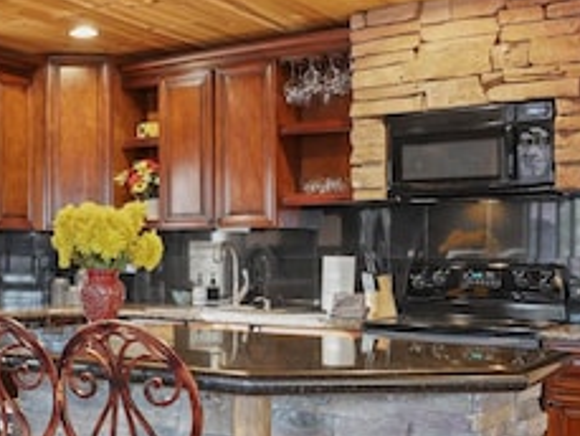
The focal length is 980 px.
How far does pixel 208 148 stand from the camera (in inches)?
214

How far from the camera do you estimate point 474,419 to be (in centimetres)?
252

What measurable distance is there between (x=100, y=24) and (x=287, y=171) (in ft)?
4.13

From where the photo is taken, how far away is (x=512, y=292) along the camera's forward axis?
4.83 m

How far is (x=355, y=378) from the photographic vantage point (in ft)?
7.76

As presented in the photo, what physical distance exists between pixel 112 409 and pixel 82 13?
2.84m

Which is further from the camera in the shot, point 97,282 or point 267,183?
point 267,183

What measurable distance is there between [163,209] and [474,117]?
175 centimetres

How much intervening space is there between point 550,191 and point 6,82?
9.43ft

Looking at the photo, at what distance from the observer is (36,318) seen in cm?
400

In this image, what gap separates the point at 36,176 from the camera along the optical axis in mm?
5498

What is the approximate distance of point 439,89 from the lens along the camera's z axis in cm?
482

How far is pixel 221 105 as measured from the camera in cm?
543

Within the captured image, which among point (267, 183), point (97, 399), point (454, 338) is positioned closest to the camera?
point (97, 399)

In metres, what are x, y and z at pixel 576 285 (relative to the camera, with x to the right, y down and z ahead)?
(1.25, 0.31, 4.77)

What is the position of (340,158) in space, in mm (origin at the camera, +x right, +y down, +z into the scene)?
(251, -315, 5486)

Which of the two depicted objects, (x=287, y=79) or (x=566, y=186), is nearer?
(x=566, y=186)

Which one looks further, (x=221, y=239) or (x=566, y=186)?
(x=221, y=239)

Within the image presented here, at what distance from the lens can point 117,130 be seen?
18.7 feet

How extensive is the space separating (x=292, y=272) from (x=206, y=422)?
8.58ft

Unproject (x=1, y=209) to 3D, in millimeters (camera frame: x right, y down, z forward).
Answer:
(-1589, -59, 5253)

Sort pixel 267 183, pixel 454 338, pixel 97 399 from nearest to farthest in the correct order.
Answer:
pixel 97 399 → pixel 454 338 → pixel 267 183

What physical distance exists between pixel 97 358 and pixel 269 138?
2960 mm
